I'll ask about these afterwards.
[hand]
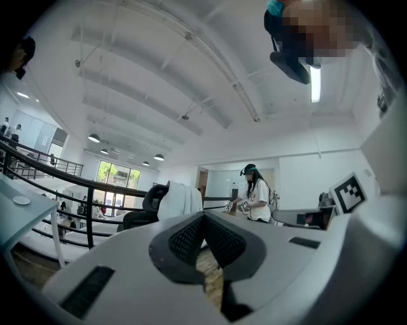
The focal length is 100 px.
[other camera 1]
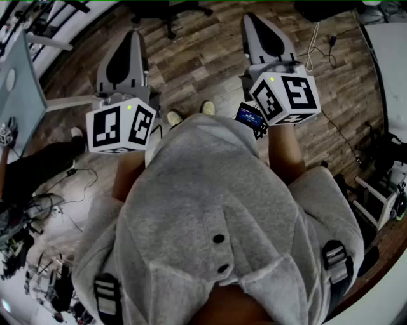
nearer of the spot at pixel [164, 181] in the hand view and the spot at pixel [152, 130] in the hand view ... spot at pixel [152, 130] in the hand view
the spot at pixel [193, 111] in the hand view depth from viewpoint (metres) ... 3.20
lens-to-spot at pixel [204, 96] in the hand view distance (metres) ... 2.55
